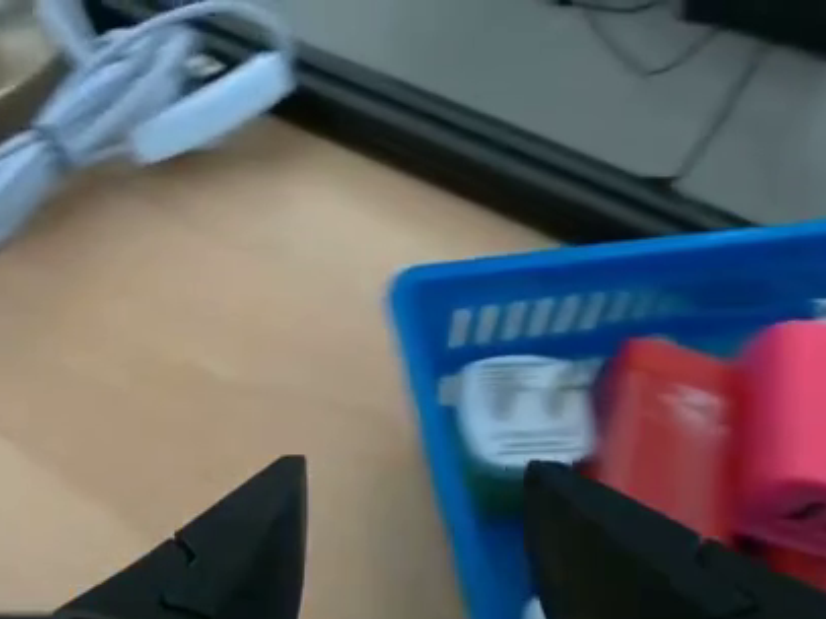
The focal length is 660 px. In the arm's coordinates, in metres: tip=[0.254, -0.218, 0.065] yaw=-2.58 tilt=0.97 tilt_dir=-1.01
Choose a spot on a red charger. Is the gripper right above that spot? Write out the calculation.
Red charger: pixel (666, 384)
Where the gripper would land: (390, 597)
Gap right in the image ≈ 0.059 m
Gap up in the image ≈ 0.032 m
Image right, in the arm's axes = (cos(yaw), sin(yaw)) = (cos(-2.58), sin(-2.58)) = (-0.846, -0.533)
Image up, in the arm's axes = (-sin(yaw), cos(yaw)) = (0.533, -0.846)
Move = gap right * image right + gap up * image up = 0.059 * (-0.846, -0.533) + 0.032 * (0.533, -0.846) = (-0.033, -0.059) m
Goal = tip + move = (0.254, -0.218) + (-0.033, -0.059) = (0.221, -0.277) m
Distance to move = sqrt((-0.033)^2 + (-0.059)^2) = 0.068 m
Lined up (within 0.02 m)? 0.068 >= 0.02, so no
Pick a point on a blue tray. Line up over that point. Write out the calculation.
Blue tray: pixel (488, 305)
Where the gripper would land: (390, 597)
Gap right in the image ≈ 0.023 m
Gap up in the image ≈ 0.053 m
Image right, in the arm's axes = (cos(yaw), sin(yaw)) = (cos(-2.58), sin(-2.58)) = (-0.846, -0.533)
Image up, in the arm's axes = (-sin(yaw), cos(yaw)) = (0.533, -0.846)
Move = gap right * image right + gap up * image up = 0.023 * (-0.846, -0.533) + 0.053 * (0.533, -0.846) = (0.009, -0.057) m
Goal = tip + move = (0.254, -0.218) + (0.009, -0.057) = (0.263, -0.275) m
Distance to move = sqrt(0.009^2 + (-0.057)^2) = 0.058 m
Lined up to begin with (within 0.02 m)? 0.058 >= 0.02, so no
